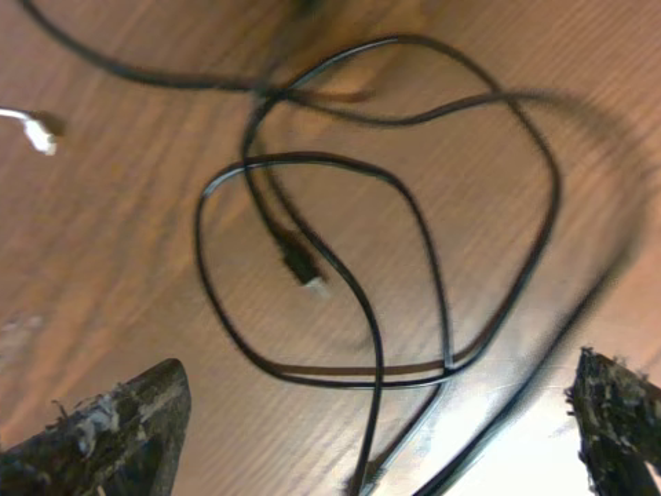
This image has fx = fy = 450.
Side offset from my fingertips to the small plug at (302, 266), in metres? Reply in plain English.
Just about 0.042 m left.

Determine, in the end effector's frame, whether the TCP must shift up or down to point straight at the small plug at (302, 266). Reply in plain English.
It's down in the gripper's frame.

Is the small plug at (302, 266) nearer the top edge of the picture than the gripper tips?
Yes.

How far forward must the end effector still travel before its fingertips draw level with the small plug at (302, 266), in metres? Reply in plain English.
0.161 m forward.

